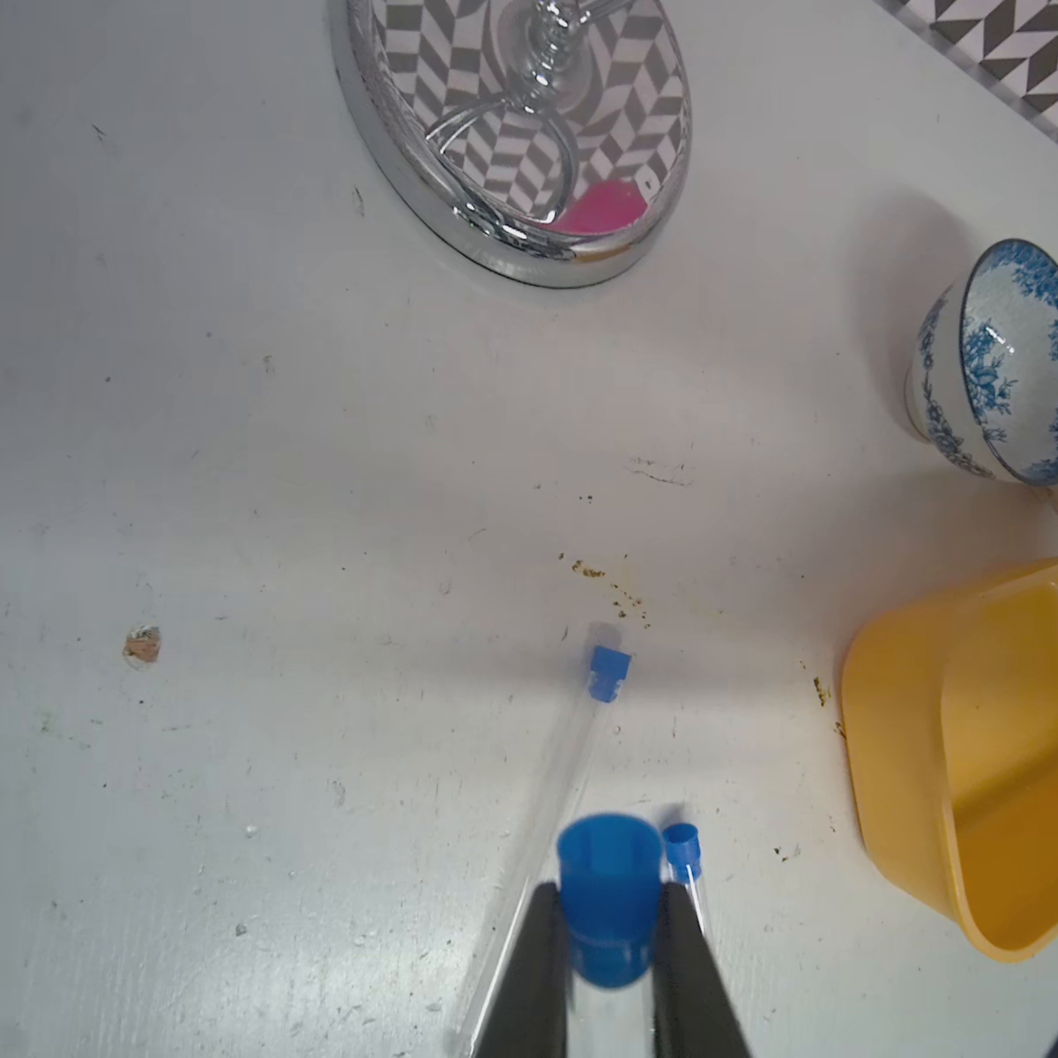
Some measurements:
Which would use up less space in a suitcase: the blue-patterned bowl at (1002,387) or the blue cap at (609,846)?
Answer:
The blue cap.
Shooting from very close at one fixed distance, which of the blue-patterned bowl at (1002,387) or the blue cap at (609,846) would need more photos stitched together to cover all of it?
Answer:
The blue-patterned bowl.
